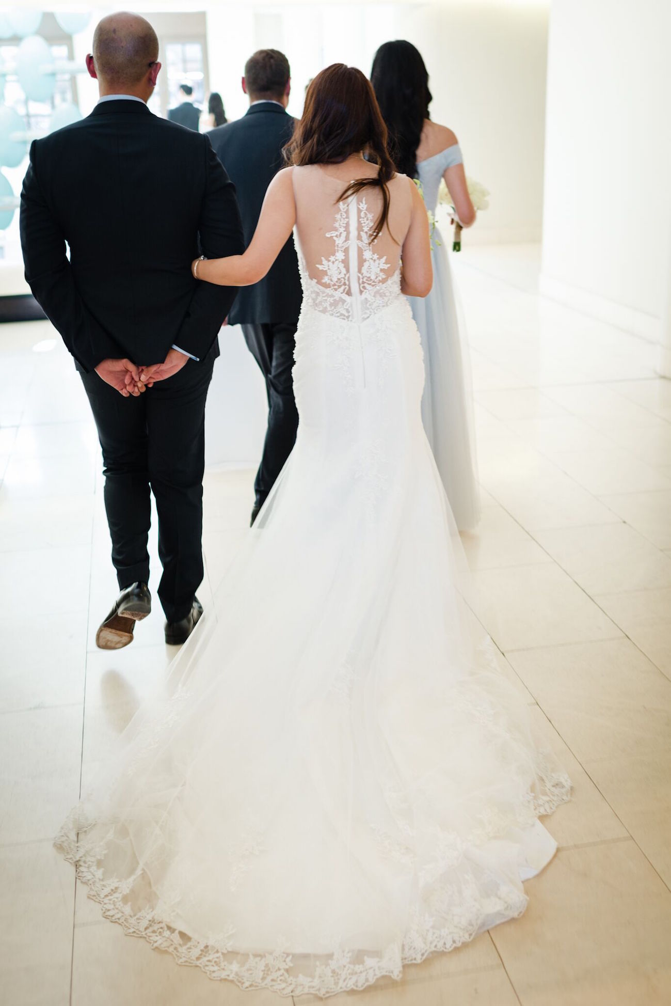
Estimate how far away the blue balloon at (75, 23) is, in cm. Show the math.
Endpoints: (55, 17), (91, 17)
Real size ≈ 33.4 cm
Size in the image = 91 − 55 = 36 px
Focal length ≈ 930 px
Distance from the camera = focal length × real size ÷ size in the image = 930 × 33.4 ÷ 36 = 862.8 cm
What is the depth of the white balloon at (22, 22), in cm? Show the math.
Endpoints: (6, 14), (43, 14)
Real size ≈ 32.6 cm
Size in the image = 43 − 6 = 37 px
Distance from the camera = focal length × real size ÷ size in the image = 930 × 32.6 ÷ 37 = 819.4 cm
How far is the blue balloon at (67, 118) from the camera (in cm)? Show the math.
Endpoints: (49, 128), (81, 113)
Real size ≈ 30.7 cm
Size in the image = √((81 − 49)² + (128 − 113)²) = 35 px
Distance from the camera = focal length × real size ÷ size in the image = 930 × 30.7 ÷ 35 = 815.7 cm
